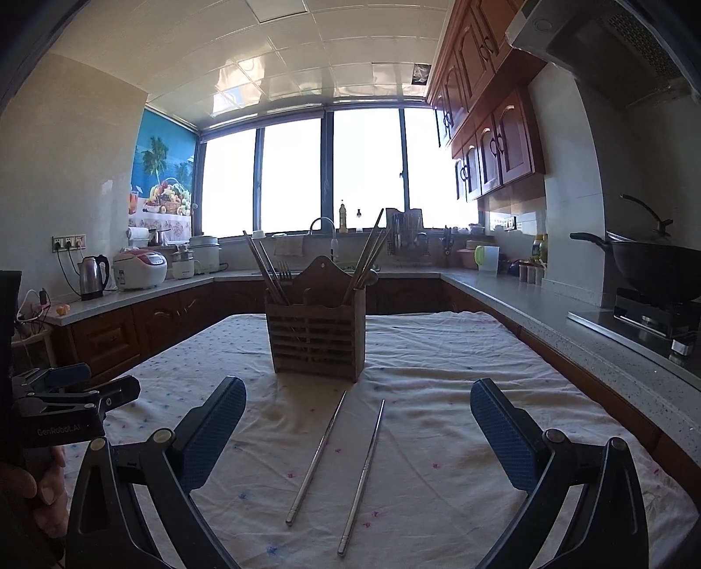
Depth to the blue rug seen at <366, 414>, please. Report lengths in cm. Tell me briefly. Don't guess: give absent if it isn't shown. absent
Guess how far the surface at <216, 179> is from the lens. Report lengths in cm. Tell me briefly. Roughly 218.8 cm from the viewpoint.
I'd like the distance from the camera to the surface at <313, 406>. Report lengths in cm. Tell me briefly. Depth: 32.2 cm.
